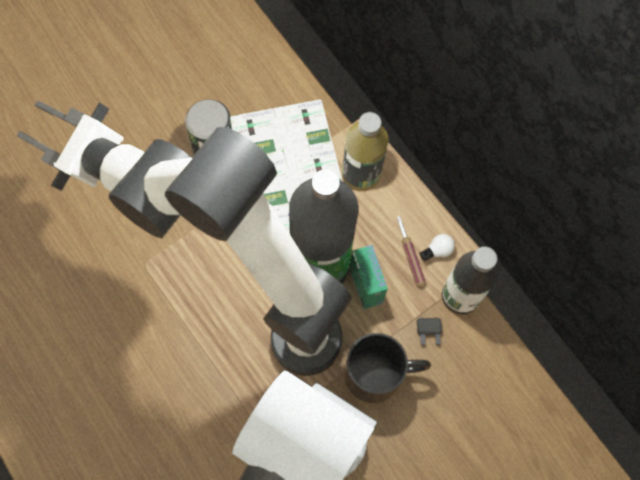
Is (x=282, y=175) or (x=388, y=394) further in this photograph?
(x=282, y=175)

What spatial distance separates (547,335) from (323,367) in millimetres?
976

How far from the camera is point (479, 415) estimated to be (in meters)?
1.182

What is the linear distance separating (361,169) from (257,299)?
0.246m

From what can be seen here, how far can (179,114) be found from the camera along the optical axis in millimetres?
1337

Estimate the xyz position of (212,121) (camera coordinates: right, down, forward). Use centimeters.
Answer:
(-15.5, -17.1, 119.7)

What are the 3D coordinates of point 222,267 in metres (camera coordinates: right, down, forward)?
(-0.146, 0.041, 1.247)

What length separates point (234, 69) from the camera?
1.369 meters

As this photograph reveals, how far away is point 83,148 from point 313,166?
1.309 feet

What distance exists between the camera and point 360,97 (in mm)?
2191

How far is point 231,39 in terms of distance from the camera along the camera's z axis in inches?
54.67

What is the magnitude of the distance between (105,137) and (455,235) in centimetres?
54.8

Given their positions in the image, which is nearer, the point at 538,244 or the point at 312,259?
the point at 312,259

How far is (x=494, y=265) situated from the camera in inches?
43.61

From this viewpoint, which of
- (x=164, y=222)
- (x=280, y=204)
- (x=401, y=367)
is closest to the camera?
(x=164, y=222)

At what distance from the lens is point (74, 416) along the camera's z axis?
116.8 centimetres

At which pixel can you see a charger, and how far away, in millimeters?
(429, 328), 1210 millimeters

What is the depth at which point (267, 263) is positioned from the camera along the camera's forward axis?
35.56 inches
